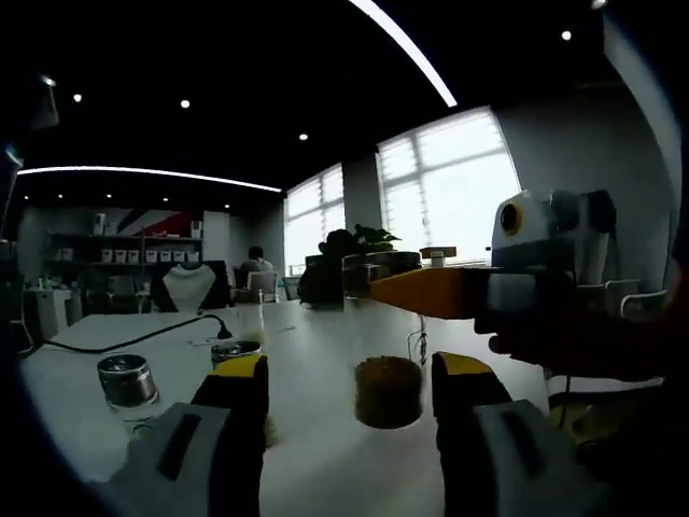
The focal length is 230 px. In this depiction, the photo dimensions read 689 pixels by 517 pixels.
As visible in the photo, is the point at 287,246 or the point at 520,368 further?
the point at 287,246

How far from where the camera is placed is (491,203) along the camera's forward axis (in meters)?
1.984

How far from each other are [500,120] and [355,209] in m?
2.263

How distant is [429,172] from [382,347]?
8.938 ft

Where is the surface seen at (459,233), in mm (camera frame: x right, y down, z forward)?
(1157, -263, 2247)

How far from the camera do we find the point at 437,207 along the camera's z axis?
7.912 feet

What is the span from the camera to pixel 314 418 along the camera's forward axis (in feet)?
0.586

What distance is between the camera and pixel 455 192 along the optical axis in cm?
225.1

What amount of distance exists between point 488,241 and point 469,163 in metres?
0.897

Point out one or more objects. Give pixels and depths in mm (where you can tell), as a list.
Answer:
- black cable [129, 344]
- metal lid [127, 382]
- smaller jar [236, 349]: 146 mm

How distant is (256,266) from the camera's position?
2.650 meters

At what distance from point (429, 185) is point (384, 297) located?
2.665 meters

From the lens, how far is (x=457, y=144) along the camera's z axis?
220.1 cm

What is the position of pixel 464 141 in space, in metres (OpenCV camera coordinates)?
(1.299, -1.338, 2.135)

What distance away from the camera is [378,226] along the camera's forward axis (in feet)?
9.420

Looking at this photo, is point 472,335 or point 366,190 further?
point 366,190

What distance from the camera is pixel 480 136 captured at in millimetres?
1991

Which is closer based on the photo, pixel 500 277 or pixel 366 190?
pixel 500 277
